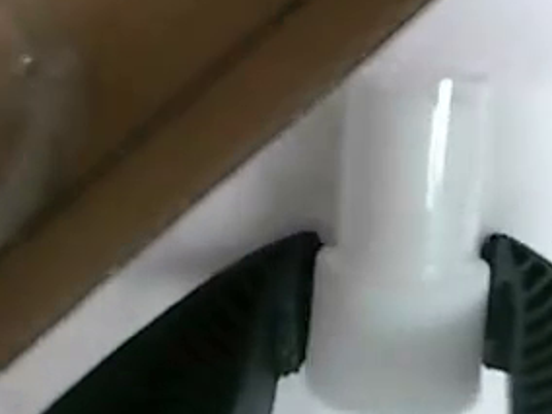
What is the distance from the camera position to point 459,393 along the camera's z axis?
12.1 cm

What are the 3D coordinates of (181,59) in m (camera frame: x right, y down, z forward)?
(-0.014, -0.022, 0.132)

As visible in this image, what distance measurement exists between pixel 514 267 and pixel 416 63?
0.120 feet

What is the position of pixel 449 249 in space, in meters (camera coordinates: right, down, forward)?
(0.023, 0.006, 0.117)

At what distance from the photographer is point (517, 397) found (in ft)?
0.310

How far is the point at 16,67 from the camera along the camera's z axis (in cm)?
13.1

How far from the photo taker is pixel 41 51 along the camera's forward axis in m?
0.131

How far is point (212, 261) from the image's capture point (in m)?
0.140

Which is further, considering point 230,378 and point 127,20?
point 127,20

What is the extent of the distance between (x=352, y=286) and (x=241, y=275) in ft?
0.048

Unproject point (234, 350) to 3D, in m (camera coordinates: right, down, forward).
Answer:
(-0.005, 0.017, 0.106)

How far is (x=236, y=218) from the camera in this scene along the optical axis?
0.138 m

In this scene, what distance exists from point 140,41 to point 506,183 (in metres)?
0.063

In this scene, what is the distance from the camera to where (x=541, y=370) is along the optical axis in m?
0.098

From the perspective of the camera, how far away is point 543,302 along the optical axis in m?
0.110

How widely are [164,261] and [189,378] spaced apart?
0.040m

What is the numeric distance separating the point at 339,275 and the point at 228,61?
1.48 inches

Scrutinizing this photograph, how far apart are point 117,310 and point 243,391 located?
0.045 metres

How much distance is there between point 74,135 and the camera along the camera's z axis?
0.134 m

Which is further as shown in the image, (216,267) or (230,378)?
(216,267)
